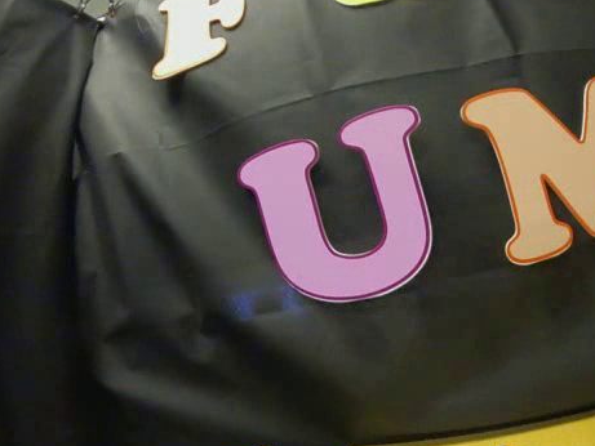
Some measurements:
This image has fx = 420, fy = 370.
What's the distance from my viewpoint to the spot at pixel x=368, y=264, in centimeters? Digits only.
61.1
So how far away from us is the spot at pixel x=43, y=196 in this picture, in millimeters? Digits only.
757
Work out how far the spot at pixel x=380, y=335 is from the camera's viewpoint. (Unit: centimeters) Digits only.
60.5
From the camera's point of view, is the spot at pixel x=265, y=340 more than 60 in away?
Nope
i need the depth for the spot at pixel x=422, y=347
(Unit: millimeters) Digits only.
584
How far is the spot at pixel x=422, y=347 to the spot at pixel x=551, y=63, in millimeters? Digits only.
566
